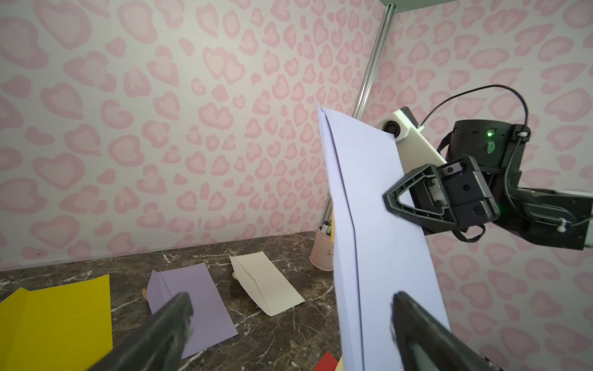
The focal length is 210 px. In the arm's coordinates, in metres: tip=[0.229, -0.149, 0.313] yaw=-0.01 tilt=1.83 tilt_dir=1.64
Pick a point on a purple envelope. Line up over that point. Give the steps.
Purple envelope: at (213, 329)
Where the gripper would land: below the picture
Error right in the picture ≈ -0.070 m
Error up in the picture ≈ 0.263 m
Picture right, in the arm's axes = (cos(yaw), sin(yaw)) = (cos(-0.01), sin(-0.01)) = (1.000, -0.010)
Picture up, in the arm's axes = (-sin(yaw), cos(yaw)) = (0.010, 1.000)
Move = error right × picture right + error up × picture up = -0.070 × (1.000, -0.010) + 0.263 × (0.010, 1.000) = (-0.067, 0.264) m
Target = tip + move = (0.229, -0.149) + (-0.067, 0.264) = (0.162, 0.115) m
Distance to move = √((-0.067)² + 0.264²) = 0.272 m
Lined up to begin with (within 0.02 m)? 0.272 ≥ 0.02, so no
